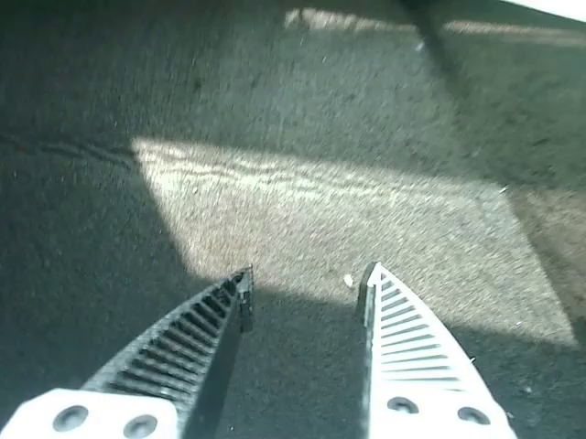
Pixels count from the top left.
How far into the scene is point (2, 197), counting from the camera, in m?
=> 0.291 metres
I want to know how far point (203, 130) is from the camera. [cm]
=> 27.9 centimetres
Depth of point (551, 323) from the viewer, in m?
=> 0.234 metres
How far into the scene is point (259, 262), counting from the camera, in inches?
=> 10.3 inches
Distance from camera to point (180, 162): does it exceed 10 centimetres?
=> yep
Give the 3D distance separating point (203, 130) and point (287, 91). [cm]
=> 6.2 centimetres
